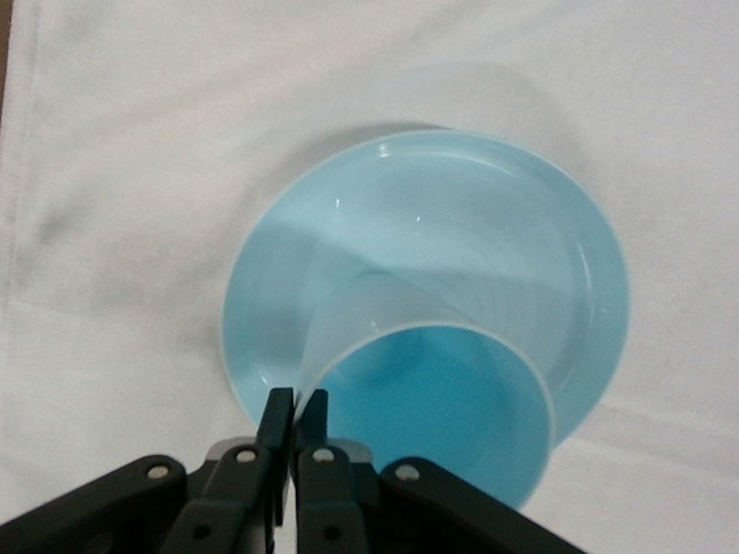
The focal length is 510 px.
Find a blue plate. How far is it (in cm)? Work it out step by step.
Position in the image: (429, 228)
Edges: (235, 265), (626, 295)
Apparent span = sqrt((626 - 235)**2 + (295 - 265)**2) = 392 px
True span ~ 18.4 cm
Depth = focal length * true span / apparent span = 510 * 18.4 / 392 = 23.9 cm
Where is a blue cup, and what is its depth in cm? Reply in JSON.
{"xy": [442, 412], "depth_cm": 21.2}
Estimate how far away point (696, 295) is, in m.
0.25
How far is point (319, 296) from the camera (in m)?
0.24
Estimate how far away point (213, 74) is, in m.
0.21
